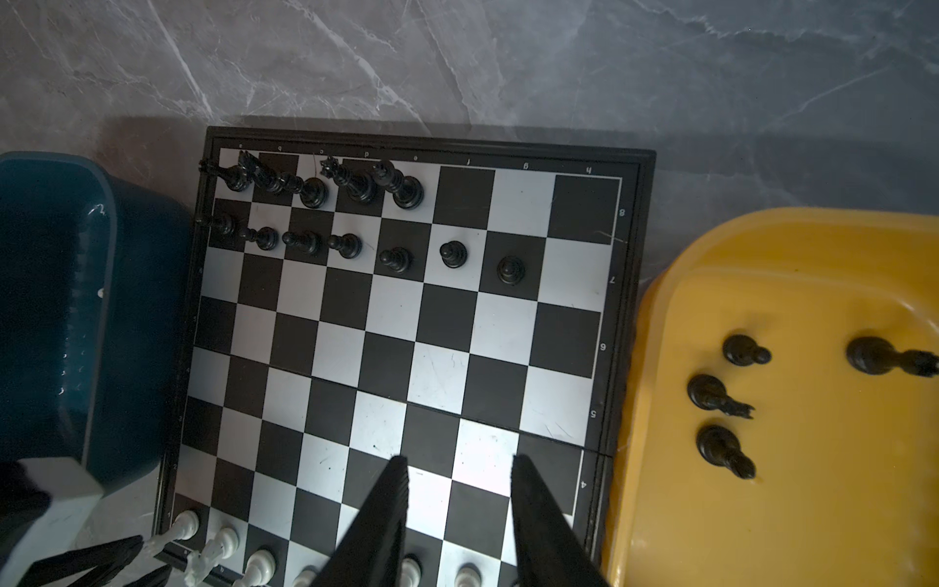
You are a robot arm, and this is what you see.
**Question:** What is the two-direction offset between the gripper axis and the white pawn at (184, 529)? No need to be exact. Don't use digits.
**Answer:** left: twenty centimetres, down: seventeen centimetres

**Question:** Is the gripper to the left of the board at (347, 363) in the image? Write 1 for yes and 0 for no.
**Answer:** 0

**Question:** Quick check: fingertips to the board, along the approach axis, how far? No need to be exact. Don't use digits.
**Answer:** eleven centimetres

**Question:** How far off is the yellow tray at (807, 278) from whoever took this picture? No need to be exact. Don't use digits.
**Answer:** seventeen centimetres

